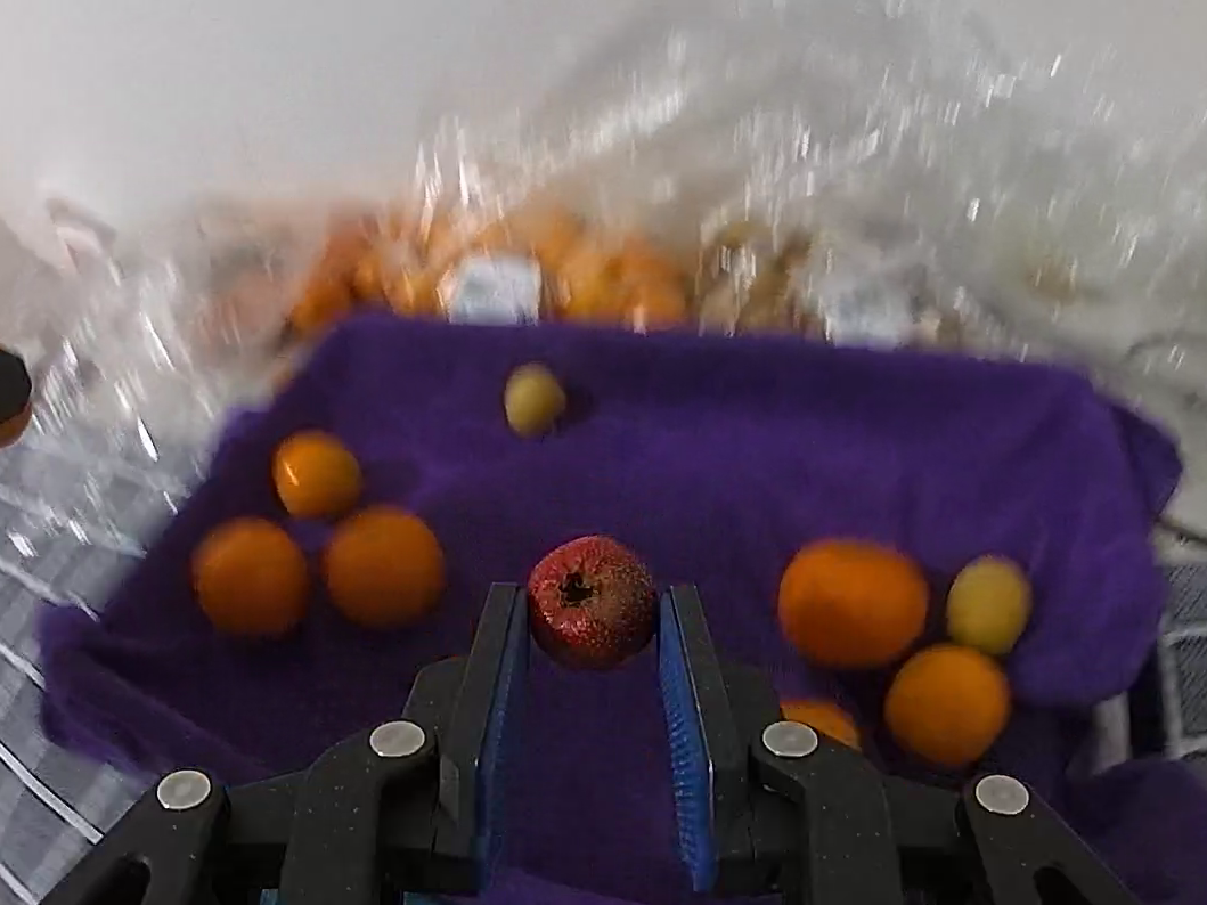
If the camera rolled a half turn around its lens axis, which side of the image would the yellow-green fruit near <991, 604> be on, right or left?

left

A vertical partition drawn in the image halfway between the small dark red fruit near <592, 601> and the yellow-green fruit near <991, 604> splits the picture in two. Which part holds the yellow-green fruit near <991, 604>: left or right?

right

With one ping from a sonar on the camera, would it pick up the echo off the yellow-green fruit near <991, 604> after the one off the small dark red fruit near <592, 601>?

yes

